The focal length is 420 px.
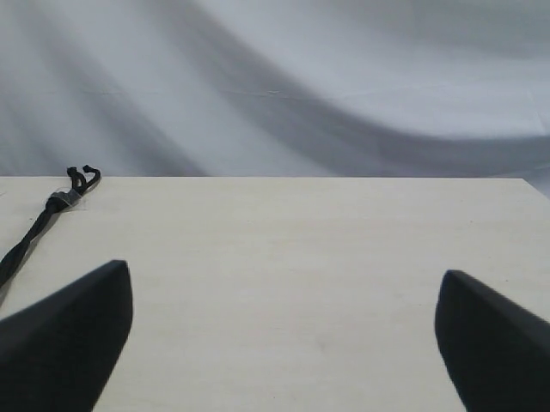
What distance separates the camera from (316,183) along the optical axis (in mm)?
689

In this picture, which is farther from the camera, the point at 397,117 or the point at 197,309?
the point at 397,117

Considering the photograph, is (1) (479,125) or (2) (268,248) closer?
(2) (268,248)

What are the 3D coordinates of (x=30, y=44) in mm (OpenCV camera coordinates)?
(-518, -307, 907)

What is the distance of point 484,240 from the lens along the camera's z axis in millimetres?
536

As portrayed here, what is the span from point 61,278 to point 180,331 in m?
0.163

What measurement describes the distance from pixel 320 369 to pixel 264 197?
0.321 m

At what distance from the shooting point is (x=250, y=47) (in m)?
0.899

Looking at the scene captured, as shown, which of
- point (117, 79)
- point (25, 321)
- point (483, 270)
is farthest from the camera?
point (117, 79)

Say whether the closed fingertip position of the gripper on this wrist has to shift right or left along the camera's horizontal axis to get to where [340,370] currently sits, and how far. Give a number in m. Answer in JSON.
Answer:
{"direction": "right", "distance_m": 0.053}

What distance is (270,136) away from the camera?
0.990 m

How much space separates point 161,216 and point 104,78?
50.0cm

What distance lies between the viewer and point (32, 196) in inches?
25.31

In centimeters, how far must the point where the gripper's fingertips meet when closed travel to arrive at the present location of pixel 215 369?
26.5

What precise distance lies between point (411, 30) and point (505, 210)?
457mm

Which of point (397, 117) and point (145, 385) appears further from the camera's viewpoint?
point (397, 117)

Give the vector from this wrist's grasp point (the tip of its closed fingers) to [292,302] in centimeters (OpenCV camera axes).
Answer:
(1.7, 8.1, 30.6)

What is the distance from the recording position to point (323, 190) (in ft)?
2.187

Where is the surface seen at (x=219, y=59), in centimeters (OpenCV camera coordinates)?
(-11.8, -27.8, 91.5)

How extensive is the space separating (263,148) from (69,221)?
1.692 feet

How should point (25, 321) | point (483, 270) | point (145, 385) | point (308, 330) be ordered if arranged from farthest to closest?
point (483, 270) → point (308, 330) → point (145, 385) → point (25, 321)

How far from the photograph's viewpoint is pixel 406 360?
0.364m

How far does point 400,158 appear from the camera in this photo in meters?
0.994

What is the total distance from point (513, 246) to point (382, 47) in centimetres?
53.2

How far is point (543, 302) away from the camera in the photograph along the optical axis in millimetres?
432

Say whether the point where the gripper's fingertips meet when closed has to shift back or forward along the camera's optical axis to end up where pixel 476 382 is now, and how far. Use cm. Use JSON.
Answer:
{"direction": "back", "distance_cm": 2.1}

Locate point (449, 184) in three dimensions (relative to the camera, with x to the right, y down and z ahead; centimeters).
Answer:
(28.3, -0.6, 68.6)
